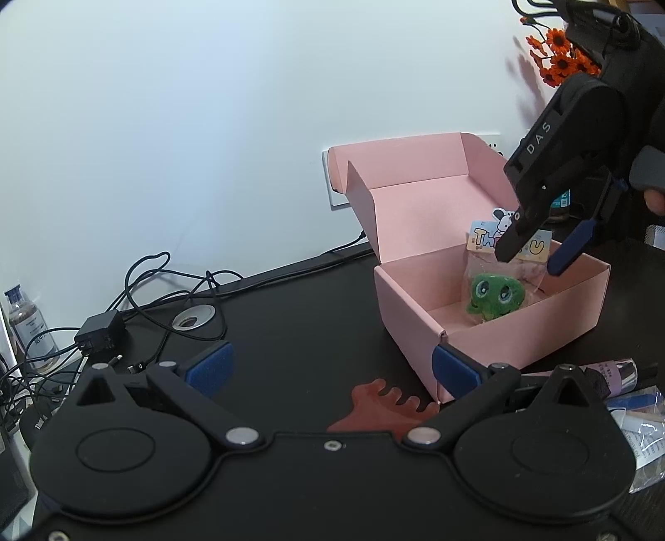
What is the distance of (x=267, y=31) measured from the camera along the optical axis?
37.4cm

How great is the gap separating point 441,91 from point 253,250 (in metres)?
0.46

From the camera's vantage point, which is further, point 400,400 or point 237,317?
point 237,317

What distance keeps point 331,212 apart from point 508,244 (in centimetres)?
34.4

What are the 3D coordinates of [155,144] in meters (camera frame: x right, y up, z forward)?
(-0.259, 0.185, 0.373)

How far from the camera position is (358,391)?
0.647ft

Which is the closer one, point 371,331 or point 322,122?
point 371,331

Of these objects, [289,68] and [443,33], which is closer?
[289,68]

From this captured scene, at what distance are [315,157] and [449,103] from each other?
30.1 cm

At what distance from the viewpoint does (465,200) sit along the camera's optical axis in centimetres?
31.9

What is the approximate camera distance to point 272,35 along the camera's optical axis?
37.9cm

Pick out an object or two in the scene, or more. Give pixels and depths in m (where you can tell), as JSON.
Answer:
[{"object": "purple tube", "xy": [610, 374]}, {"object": "charger", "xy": [100, 333], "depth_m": 0.295}, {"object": "reddish comb", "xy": [382, 409], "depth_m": 0.178}, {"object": "clear packet", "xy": [648, 424]}, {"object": "black desk", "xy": [291, 316], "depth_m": 0.333}]

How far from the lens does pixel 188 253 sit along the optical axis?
43.5 cm

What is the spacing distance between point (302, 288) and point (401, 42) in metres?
0.47

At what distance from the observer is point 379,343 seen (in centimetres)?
26.5

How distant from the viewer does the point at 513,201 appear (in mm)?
288

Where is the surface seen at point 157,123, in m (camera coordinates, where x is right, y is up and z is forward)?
(-0.257, 0.216, 0.364)

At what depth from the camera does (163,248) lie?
0.42 meters
